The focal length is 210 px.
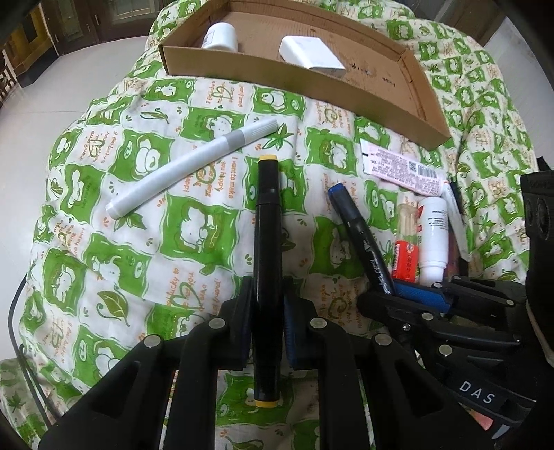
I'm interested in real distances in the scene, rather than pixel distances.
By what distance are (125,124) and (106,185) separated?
4.9cm

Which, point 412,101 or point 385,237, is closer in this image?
point 385,237

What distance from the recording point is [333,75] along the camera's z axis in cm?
15.5

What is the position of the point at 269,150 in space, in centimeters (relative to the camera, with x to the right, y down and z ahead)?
(0.2, -5.2, 14.0)

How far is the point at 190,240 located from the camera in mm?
115

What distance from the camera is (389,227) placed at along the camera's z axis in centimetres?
14.7

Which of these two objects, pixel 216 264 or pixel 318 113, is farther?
pixel 318 113

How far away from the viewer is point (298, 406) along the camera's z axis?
91 millimetres

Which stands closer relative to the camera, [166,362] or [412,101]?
[166,362]

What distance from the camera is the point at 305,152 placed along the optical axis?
0.147 m

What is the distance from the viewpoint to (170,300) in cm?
10.1

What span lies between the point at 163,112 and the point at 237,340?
0.511ft

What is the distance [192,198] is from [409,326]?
0.471ft

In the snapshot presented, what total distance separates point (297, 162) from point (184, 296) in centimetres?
11.2

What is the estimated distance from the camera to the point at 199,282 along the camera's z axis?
0.359 ft

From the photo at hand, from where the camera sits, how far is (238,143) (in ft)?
0.433

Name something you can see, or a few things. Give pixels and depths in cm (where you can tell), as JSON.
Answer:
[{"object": "cardboard tray", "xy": [420, 103], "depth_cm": 19.3}, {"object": "white box", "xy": [309, 57], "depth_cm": 14.3}, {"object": "white bottle", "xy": [221, 36]}, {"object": "grey-white marker", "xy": [187, 170], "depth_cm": 12.0}, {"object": "black cable", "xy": [11, 318]}]

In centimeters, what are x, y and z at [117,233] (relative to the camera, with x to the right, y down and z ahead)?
(-8.6, 0.4, 10.2)
